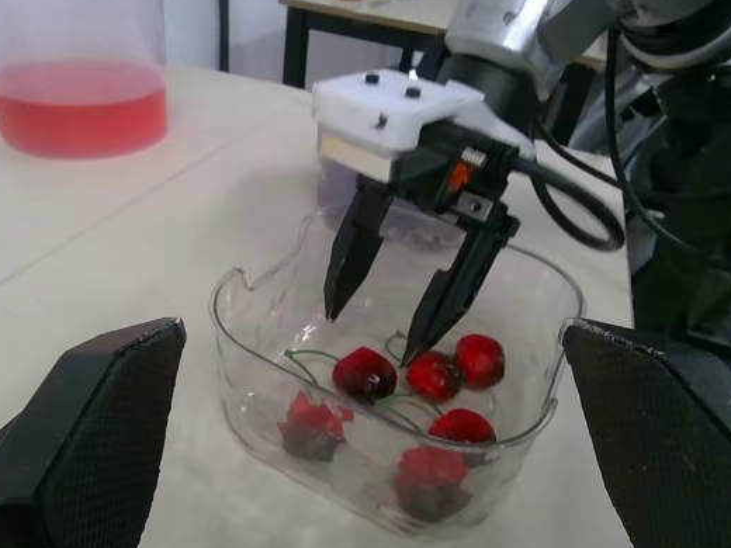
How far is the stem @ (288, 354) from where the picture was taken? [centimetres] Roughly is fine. 31 cm from the camera.
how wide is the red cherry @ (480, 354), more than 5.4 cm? no
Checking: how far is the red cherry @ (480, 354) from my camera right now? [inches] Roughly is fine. Close to 12 in.
